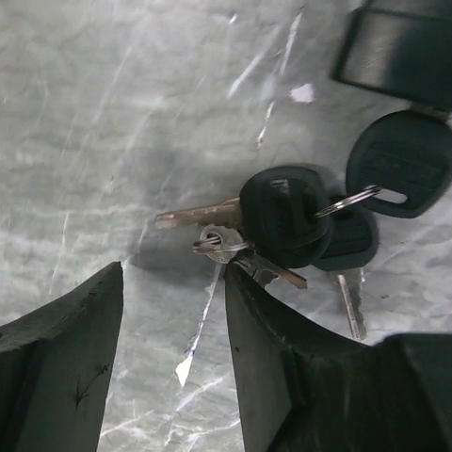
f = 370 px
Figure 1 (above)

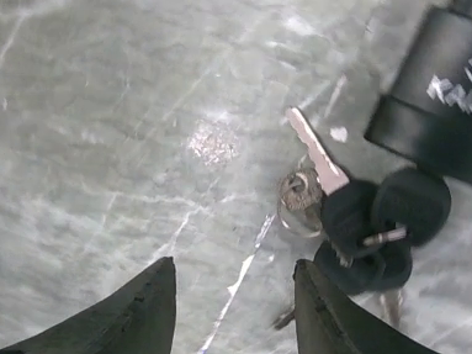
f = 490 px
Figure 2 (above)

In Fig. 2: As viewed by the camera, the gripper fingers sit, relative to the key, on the left.
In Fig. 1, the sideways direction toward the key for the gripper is right.
